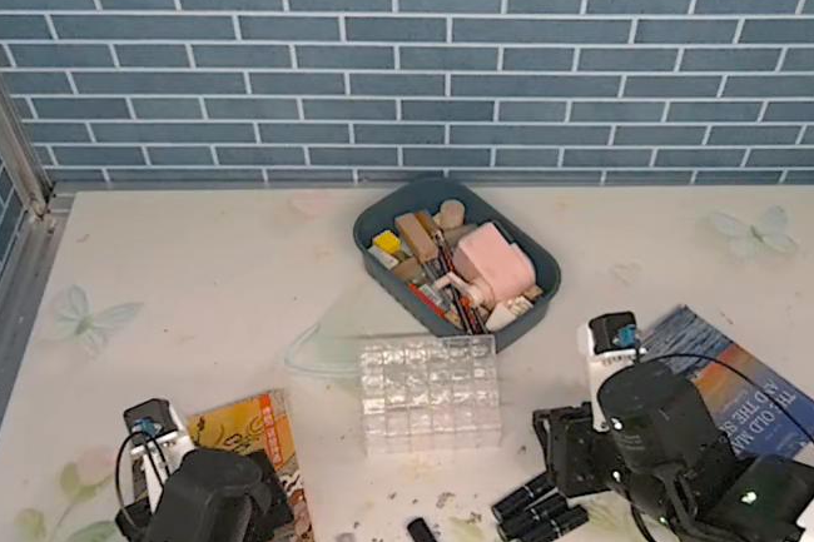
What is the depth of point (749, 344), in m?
1.07
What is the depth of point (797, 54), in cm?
110.8
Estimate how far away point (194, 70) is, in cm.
112.6
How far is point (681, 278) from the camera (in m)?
1.16
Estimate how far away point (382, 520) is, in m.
0.94
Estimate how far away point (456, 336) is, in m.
1.07
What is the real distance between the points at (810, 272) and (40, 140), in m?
1.01
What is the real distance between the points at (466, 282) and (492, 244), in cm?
5.3
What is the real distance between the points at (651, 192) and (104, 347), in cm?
73.3
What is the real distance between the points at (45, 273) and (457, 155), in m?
0.54
